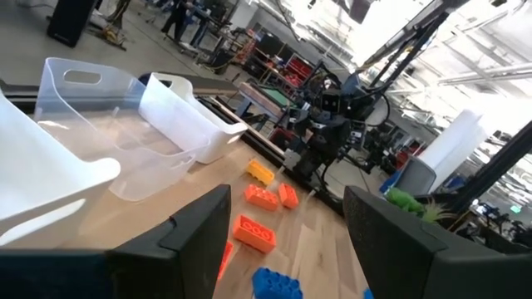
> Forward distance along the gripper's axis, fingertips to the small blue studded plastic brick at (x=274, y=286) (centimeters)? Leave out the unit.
15.2
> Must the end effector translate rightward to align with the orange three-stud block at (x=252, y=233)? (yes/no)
no
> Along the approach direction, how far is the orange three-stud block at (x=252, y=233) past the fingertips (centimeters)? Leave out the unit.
22.4
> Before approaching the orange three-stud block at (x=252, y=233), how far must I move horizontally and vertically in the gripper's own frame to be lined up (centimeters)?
3.3 to the left and 18.5 down
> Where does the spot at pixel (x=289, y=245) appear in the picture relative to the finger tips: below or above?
below
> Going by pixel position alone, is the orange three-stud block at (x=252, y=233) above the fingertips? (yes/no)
no
